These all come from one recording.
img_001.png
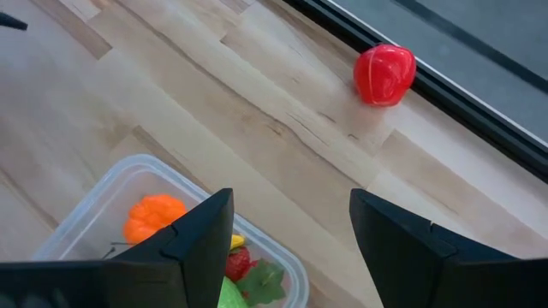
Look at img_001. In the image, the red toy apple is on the right.
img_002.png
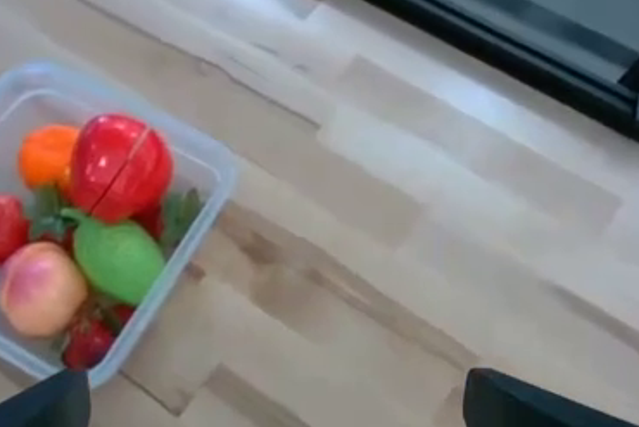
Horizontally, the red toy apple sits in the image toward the left.
